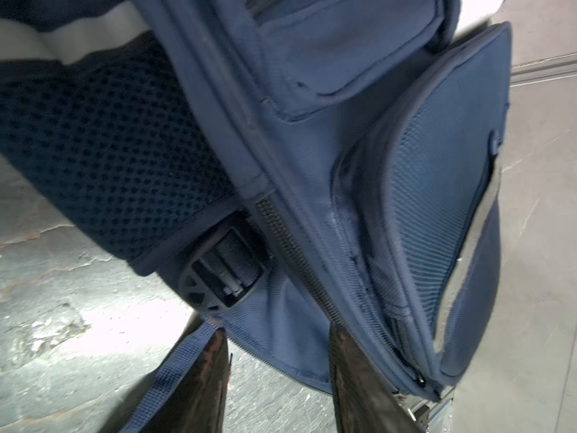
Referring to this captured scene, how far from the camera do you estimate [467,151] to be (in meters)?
0.159

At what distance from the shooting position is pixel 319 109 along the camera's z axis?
0.090 m

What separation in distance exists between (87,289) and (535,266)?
83.2 cm

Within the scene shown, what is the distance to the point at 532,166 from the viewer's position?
0.604m

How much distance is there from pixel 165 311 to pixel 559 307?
2.624 feet

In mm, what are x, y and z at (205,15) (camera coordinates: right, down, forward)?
(-23, -51, 63)

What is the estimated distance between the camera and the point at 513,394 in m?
0.606

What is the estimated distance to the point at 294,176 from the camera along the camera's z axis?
8.9cm

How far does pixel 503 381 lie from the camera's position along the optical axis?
0.619 meters

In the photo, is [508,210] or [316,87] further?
[508,210]

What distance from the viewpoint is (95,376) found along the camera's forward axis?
0.440 feet

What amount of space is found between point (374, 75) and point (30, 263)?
0.570 feet

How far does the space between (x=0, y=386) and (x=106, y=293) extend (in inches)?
2.06

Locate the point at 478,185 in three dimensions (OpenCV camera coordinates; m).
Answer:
(0.135, -0.021, 0.177)

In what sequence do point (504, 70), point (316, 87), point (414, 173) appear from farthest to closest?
point (504, 70) > point (414, 173) > point (316, 87)

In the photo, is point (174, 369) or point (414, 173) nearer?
point (414, 173)

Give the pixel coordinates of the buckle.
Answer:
(223, 273)

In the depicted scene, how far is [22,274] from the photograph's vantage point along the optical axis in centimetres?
10.9
